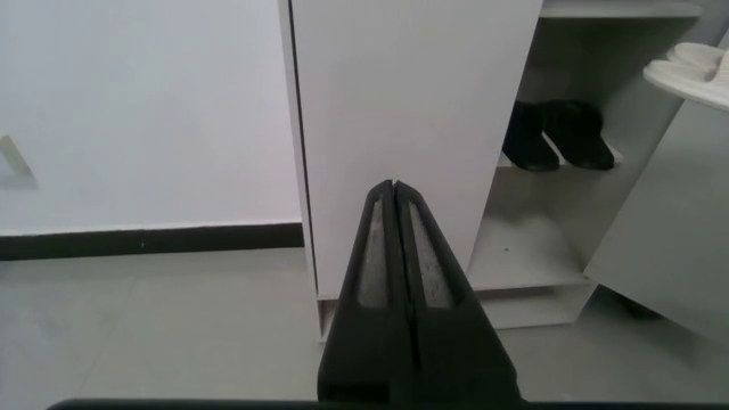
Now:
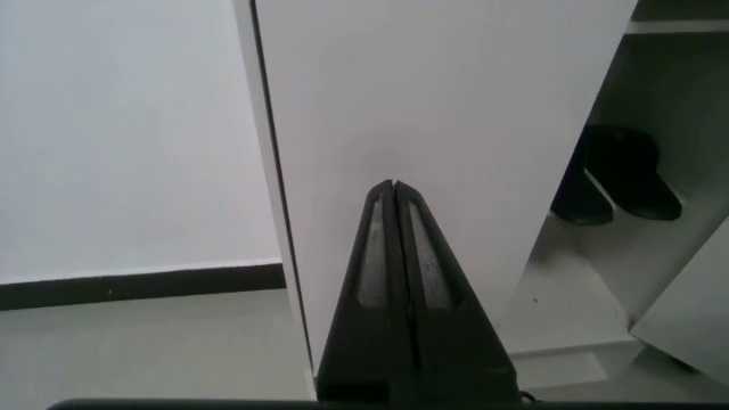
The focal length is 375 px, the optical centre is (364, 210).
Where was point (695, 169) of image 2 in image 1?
[625, 130]
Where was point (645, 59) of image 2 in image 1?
[592, 46]
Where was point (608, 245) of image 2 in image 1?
[568, 203]
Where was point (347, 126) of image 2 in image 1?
[353, 73]
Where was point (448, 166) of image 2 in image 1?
[424, 108]
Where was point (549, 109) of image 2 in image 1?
[494, 66]
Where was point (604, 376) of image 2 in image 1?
[565, 319]
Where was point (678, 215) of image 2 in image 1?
[611, 166]
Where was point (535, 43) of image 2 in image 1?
[480, 17]
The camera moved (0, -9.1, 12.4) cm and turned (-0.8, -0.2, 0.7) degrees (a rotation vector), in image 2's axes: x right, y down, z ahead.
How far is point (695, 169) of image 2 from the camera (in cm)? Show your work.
Match in image 1: (625, 130)
Lens distortion: small
With the camera's turn undone = (625, 130) rotated by (0.8, 0.2, -0.7) degrees = (627, 121)
Disparity in x = 627 - 695 = -68 px
Pixels from centre = 627 - 364 = 263 px
Depth = (focal length * move right - pixels from centre * move ahead) / disparity = (375 * 0 - 263 * 12.4) / (-68) = (0 - 3261.2) / (-68) = -3261.2 / (-68) = 48.0 cm
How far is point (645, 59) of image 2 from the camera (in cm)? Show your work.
Match in image 1: (592, 46)
Lens distortion: small
With the camera's turn undone = (592, 46) rotated by (0.8, 0.2, -0.7) degrees = (593, 37)
Disparity in x = 593 - 645 = -52 px
Pixels from centre = 593 - 364 = 229 px
Depth = (focal length * move right - pixels from centre * move ahead) / disparity = (375 * 0 - 229 * 12.4) / (-52) = (0 - 2839.6) / (-52) = -2839.6 / (-52) = 54.6 cm
